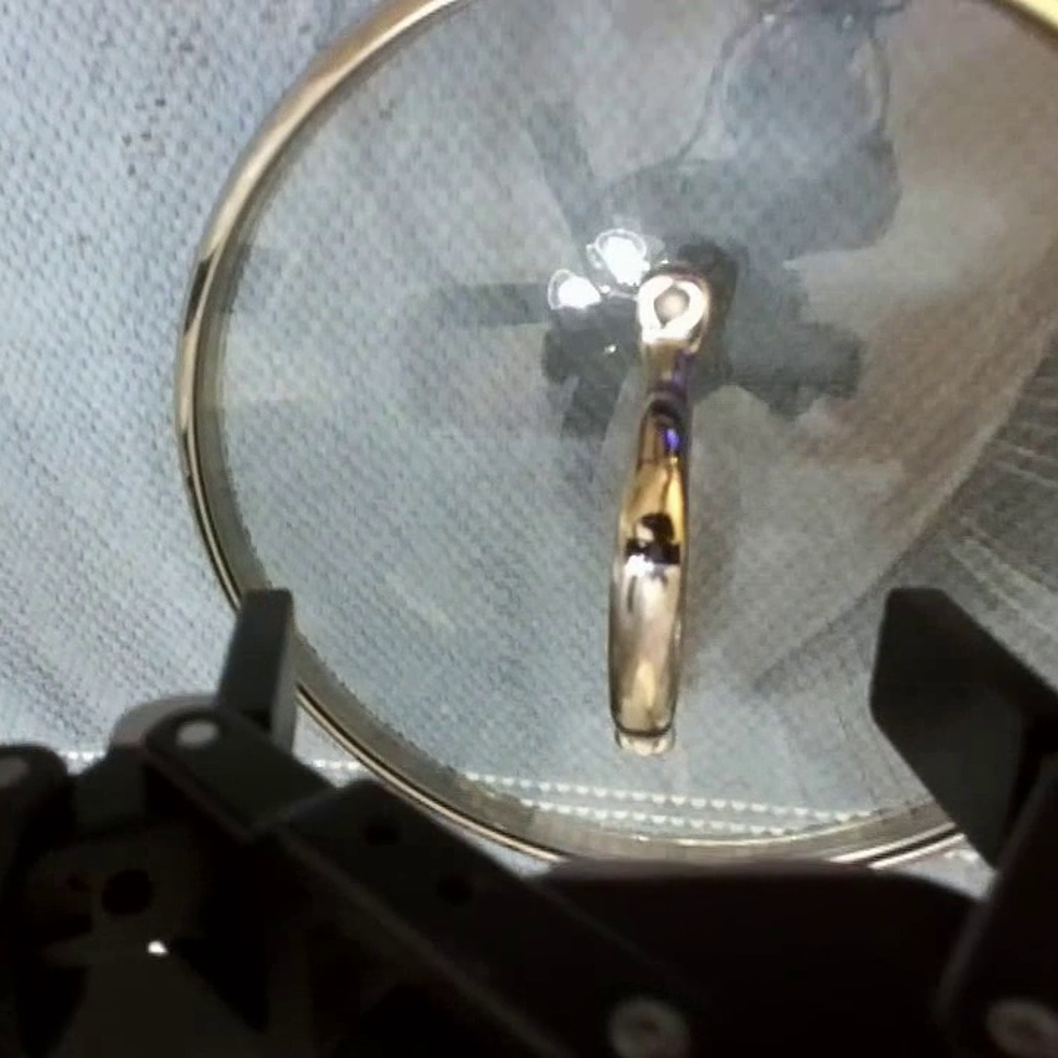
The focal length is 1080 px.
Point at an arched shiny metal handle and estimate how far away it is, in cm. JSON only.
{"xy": [673, 291], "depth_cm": 21.6}
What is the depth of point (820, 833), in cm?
30.1
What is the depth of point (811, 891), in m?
0.095
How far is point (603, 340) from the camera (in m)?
0.255
